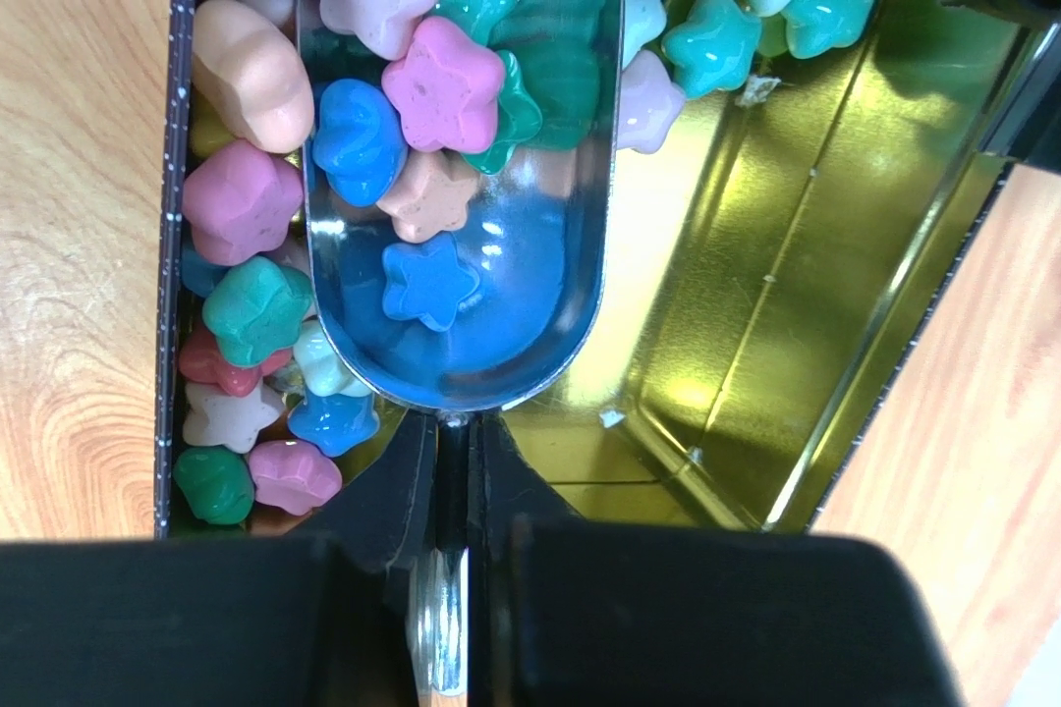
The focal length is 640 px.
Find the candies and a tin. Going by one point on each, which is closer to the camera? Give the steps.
Candies: pixel (436, 88), depth ≈ 10.9 cm
Tin: pixel (717, 265), depth ≈ 19.0 cm
Depths: 10.9 < 19.0
Closer to the camera: candies
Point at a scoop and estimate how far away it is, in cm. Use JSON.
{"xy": [495, 324], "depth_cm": 12.0}
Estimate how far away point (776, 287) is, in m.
0.179
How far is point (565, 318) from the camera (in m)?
0.120
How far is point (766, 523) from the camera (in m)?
0.187
